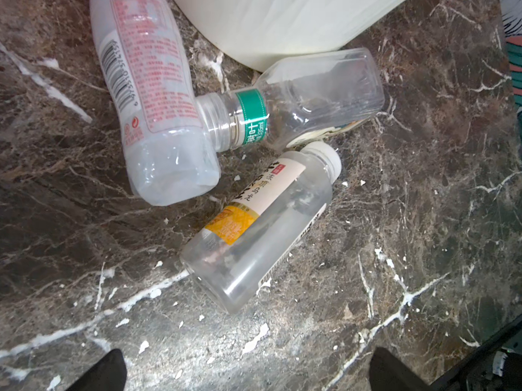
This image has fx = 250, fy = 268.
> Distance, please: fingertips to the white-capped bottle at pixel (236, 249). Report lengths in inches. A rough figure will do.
Around 3 inches.
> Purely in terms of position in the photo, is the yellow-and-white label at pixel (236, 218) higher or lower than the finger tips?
Higher.
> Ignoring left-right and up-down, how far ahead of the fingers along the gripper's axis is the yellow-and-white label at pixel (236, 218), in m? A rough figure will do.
Around 0.09 metres.
